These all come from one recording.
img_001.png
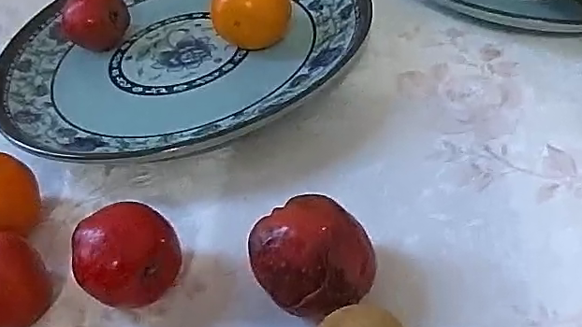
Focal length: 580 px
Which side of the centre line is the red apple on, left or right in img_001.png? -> left
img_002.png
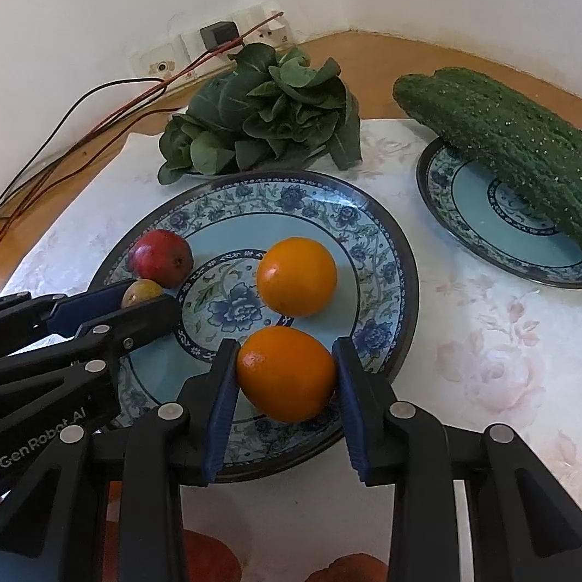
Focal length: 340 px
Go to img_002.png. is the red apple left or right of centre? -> left
